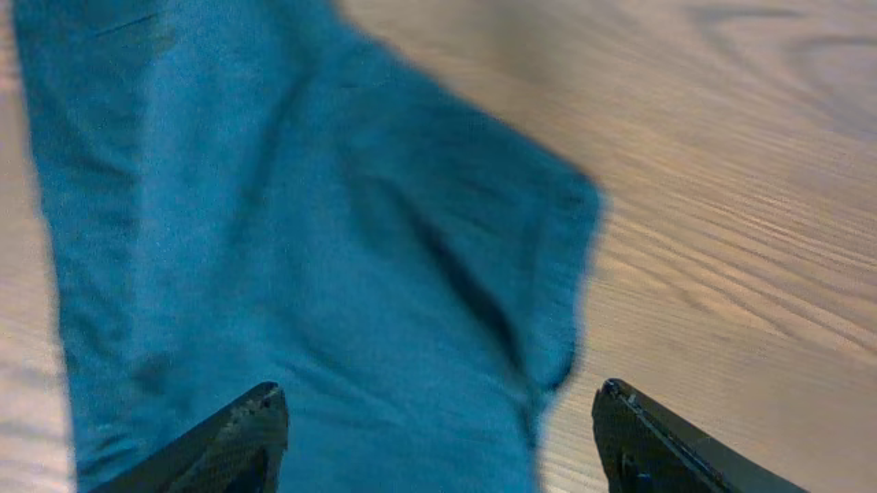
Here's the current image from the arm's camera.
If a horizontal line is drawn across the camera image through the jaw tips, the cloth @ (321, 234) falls above it.
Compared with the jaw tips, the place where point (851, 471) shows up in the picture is lower.
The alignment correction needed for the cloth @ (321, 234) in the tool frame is 9.2cm left and 6.9cm down.
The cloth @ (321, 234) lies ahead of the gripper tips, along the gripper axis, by 23.8cm.
